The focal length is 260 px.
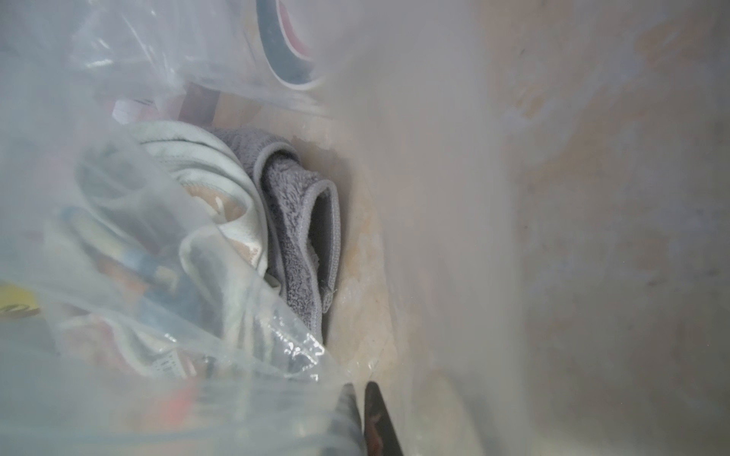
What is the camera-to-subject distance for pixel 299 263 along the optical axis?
14.9 centimetres

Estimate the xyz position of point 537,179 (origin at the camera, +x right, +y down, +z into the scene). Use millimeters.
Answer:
(57, -17, 82)

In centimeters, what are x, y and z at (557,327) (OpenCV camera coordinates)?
(6.2, 2.6, 8.0)

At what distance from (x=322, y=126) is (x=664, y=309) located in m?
0.16

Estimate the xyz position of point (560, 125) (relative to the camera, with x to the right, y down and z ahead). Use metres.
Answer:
(0.060, -0.032, 0.077)

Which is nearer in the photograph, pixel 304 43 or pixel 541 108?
pixel 541 108

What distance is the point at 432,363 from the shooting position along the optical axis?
0.372 feet

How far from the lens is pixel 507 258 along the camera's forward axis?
89 mm

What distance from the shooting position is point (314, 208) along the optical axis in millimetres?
152

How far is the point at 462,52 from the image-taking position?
9.4 centimetres

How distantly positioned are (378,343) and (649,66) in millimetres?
134

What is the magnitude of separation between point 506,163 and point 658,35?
41 mm

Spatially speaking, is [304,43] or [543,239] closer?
[543,239]

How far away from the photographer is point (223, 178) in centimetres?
15.3

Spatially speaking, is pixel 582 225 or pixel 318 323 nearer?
pixel 582 225

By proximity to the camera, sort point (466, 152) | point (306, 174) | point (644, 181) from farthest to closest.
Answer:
1. point (306, 174)
2. point (466, 152)
3. point (644, 181)

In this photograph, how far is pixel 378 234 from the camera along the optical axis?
13.3 centimetres

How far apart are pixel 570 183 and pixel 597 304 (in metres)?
0.03

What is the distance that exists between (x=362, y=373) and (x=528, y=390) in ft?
0.28

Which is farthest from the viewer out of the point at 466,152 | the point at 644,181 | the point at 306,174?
the point at 306,174

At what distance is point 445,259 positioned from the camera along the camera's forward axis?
0.345ft

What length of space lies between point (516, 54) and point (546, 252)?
0.200 feet

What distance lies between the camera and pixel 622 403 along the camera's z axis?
0.07 m
